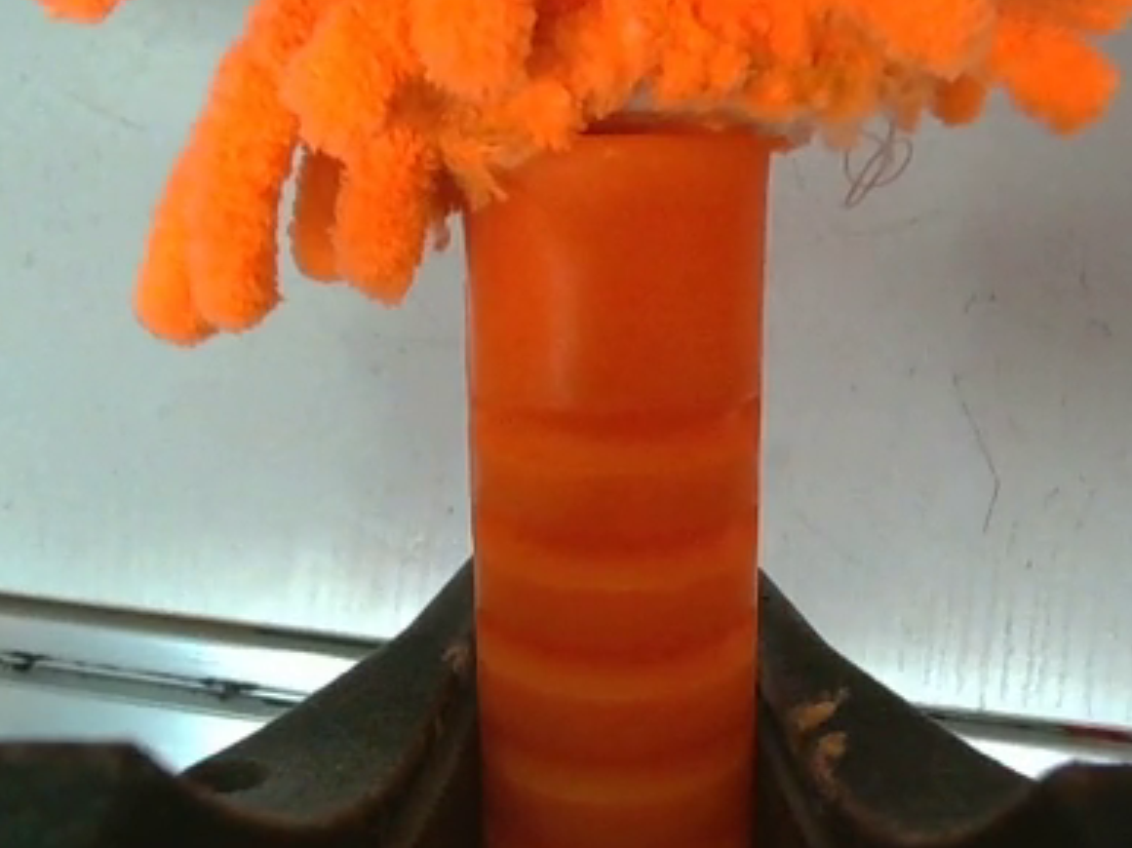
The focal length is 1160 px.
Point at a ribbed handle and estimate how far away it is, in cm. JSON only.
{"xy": [618, 267], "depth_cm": 8.2}
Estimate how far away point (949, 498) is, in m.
0.271
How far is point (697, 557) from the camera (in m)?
0.088
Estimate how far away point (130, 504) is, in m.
0.296
